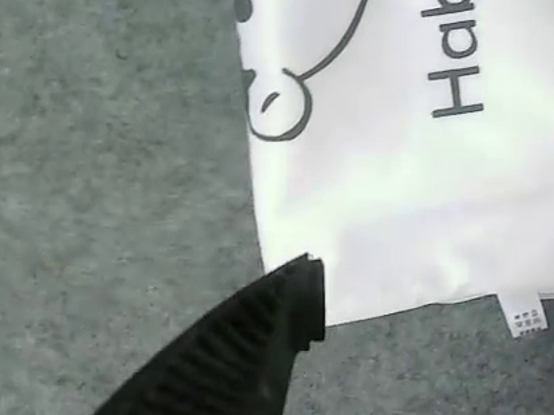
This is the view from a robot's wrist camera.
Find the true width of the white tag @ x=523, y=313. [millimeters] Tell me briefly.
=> A gripper closing on the white tag @ x=523, y=313 needs an opening of about 14 millimeters.
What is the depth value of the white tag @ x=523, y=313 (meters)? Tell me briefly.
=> The white tag @ x=523, y=313 appears at a camera distance of 0.226 meters.
